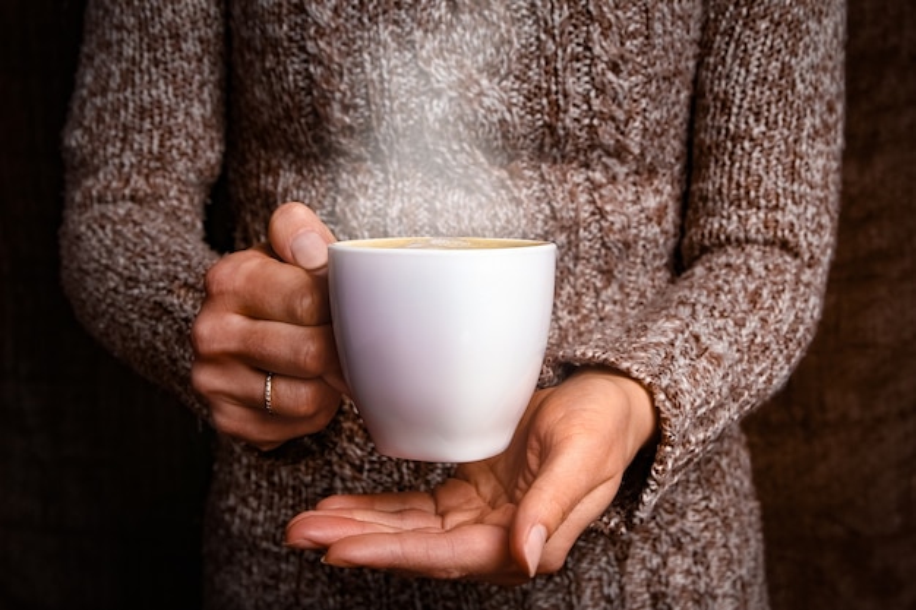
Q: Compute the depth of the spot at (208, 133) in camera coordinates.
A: about 29.8 inches
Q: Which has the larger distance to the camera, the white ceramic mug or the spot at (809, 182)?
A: the spot at (809, 182)
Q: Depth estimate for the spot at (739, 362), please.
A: about 25.2 inches
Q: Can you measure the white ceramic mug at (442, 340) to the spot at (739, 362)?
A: about 7.3 inches
